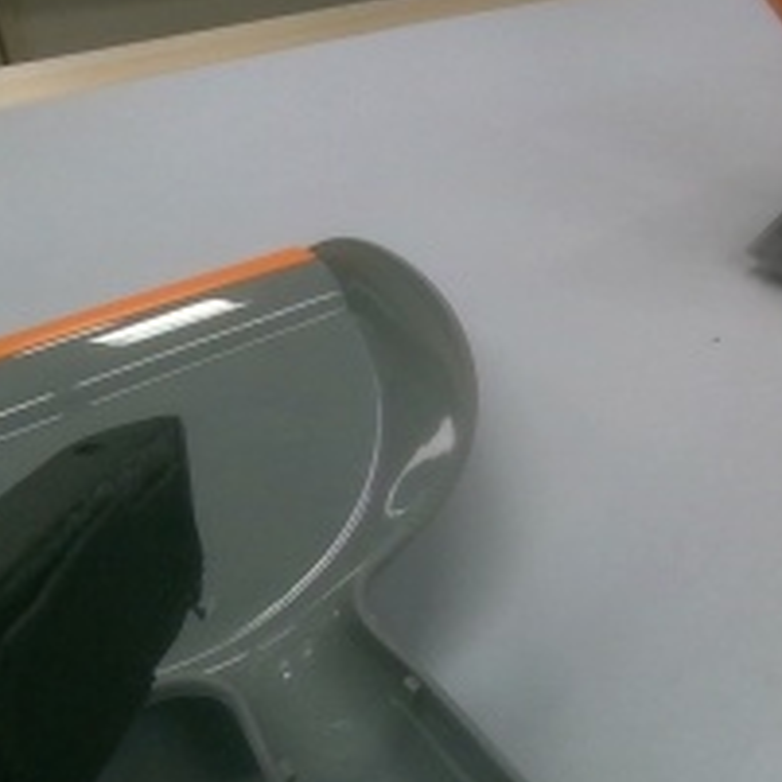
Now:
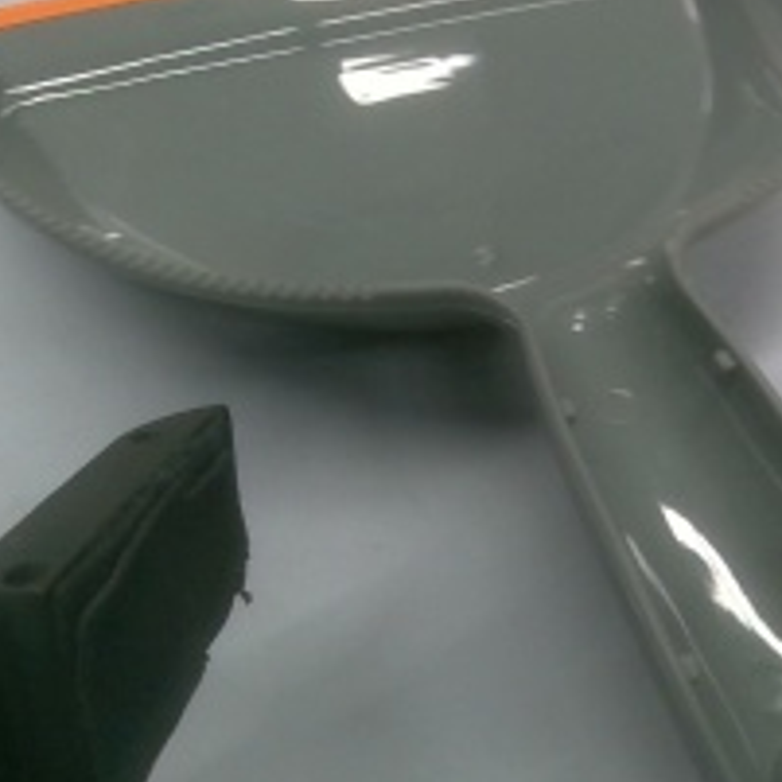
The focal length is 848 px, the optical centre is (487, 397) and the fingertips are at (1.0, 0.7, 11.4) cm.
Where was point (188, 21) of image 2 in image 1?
out of view
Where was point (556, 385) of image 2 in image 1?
[272, 750]
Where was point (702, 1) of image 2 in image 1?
[364, 326]
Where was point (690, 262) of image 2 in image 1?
[371, 600]
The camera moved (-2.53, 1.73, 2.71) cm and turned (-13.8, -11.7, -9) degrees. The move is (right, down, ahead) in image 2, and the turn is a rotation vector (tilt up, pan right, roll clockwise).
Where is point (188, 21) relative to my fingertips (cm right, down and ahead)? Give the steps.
Match in image 1: out of view, so can't triangulate
Depth ~ 19.6 cm
Right of the camera = (x - centre x) * depth / focal length = (188 - 487) * 19.6 / 848 = -6.9 cm
Down from the camera = (y - centre y) * depth / focal length = (21 - 397) * 19.6 / 848 = -8.7 cm
From the fingertips = (right, down, depth) - fingertips = (-6.9, -8.7, 19.6) - (1.0, 0.7, 11.4) = (-7.9, -9.4, 8.2) cm
Would the fingertips close on that exact spot? no
